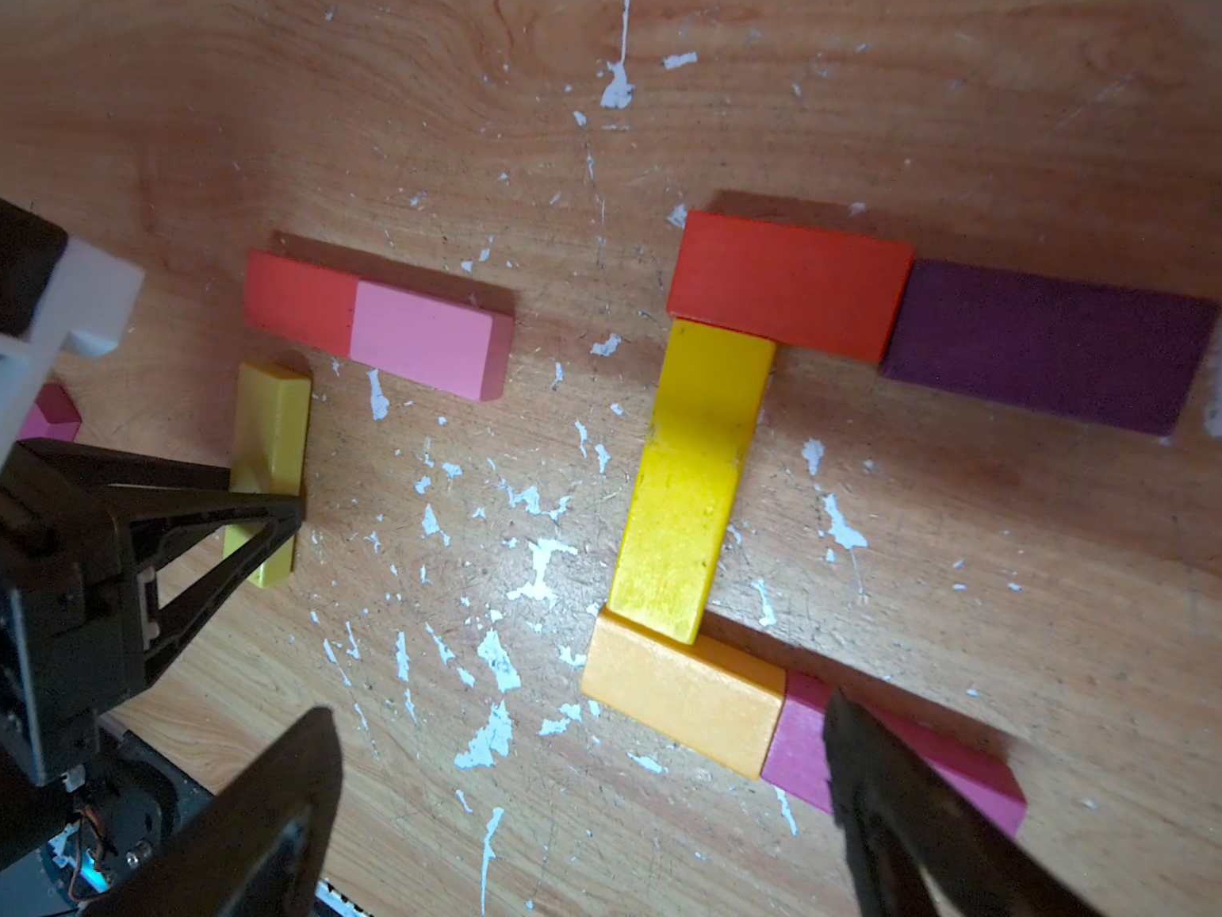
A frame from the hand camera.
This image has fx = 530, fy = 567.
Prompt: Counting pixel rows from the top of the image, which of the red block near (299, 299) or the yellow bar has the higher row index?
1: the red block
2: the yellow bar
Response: 2

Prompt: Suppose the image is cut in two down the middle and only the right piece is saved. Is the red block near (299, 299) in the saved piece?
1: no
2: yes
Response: 1

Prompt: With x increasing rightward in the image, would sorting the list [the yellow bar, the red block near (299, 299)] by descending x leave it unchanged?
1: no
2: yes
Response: 2

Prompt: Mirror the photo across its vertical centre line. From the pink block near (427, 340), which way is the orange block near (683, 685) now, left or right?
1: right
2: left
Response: 2

